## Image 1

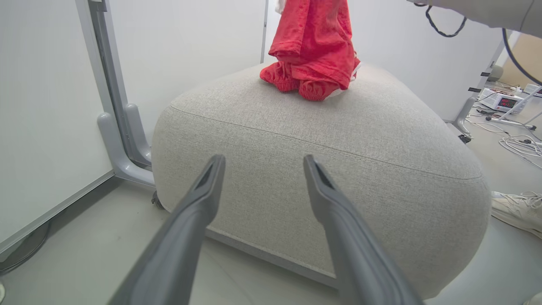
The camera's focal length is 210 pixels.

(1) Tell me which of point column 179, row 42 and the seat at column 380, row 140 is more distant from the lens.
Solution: point column 179, row 42
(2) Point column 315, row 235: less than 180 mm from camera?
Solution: no
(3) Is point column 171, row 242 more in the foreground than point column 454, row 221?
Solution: yes
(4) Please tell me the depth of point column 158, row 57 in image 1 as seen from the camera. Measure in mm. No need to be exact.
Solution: 626
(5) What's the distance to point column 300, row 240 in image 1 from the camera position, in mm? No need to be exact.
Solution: 327
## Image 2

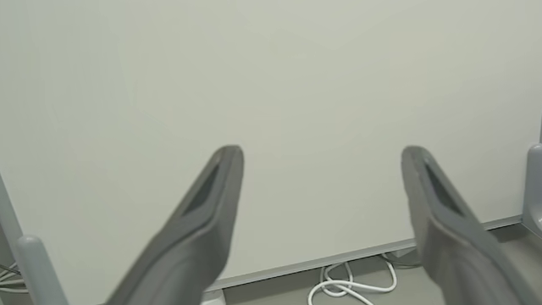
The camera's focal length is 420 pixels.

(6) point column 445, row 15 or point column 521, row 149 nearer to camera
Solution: point column 445, row 15
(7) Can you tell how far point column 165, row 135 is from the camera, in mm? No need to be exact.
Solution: 705
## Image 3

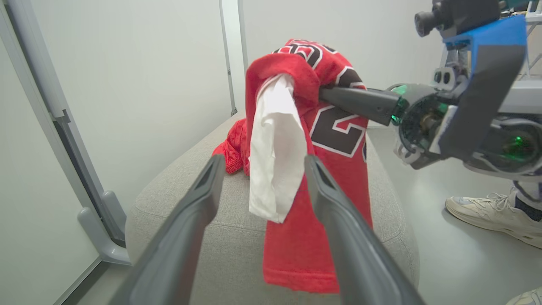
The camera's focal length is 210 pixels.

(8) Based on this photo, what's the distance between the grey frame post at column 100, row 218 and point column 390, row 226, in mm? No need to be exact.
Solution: 766
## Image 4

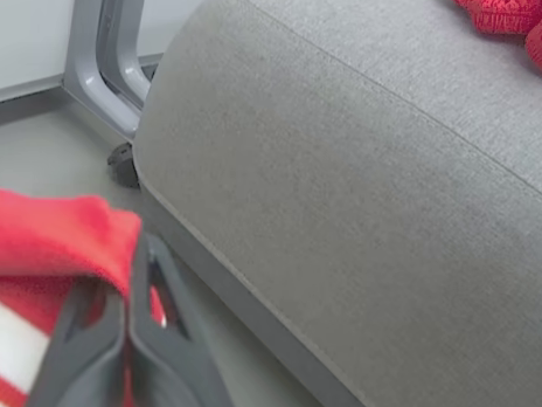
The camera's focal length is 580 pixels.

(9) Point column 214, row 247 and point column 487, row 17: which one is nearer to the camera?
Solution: point column 487, row 17
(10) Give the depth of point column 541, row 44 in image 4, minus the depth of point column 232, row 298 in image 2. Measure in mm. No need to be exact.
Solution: -429
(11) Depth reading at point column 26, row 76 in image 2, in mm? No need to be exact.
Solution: 654
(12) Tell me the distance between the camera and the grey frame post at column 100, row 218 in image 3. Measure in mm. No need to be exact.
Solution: 605
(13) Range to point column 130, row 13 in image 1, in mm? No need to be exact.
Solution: 502
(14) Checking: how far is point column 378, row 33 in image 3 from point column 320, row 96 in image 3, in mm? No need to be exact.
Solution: 1091
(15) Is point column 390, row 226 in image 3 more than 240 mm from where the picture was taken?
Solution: yes
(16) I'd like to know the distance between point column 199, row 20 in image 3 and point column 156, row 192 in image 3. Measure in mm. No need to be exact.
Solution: 952
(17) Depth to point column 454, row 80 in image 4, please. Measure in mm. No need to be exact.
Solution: 448
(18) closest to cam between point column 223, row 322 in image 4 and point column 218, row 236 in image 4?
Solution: point column 218, row 236 in image 4
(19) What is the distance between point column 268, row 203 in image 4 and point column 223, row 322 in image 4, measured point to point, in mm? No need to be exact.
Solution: 211
